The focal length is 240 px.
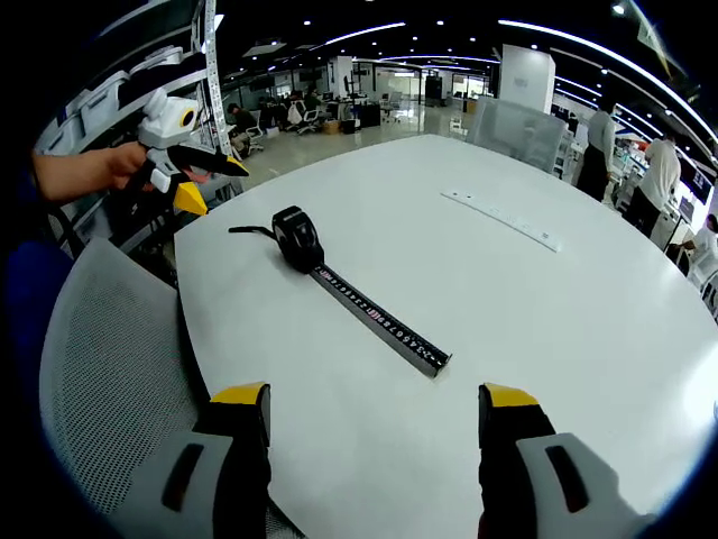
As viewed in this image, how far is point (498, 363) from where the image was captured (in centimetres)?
23.3

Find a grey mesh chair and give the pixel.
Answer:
(102, 372)

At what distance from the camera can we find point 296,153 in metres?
3.473

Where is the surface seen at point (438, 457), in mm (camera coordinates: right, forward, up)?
(67, 171, -173)

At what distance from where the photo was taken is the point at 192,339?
270 mm

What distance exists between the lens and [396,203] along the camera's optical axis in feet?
1.597

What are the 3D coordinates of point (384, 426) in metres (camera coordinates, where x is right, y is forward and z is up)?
(0.016, 0.199, -0.147)

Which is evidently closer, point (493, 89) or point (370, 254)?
point (370, 254)

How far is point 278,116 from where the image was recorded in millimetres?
4483

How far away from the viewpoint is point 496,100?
2.471 ft

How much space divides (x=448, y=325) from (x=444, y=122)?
5.550 meters

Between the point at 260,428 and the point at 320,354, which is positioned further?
the point at 320,354

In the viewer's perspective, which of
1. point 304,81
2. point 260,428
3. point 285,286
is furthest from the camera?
point 304,81

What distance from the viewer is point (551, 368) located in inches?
8.48

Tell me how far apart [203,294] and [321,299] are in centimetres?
21.5

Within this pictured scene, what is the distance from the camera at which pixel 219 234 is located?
1.510 feet

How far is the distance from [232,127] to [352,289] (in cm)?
503.3

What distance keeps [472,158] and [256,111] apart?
4.917m
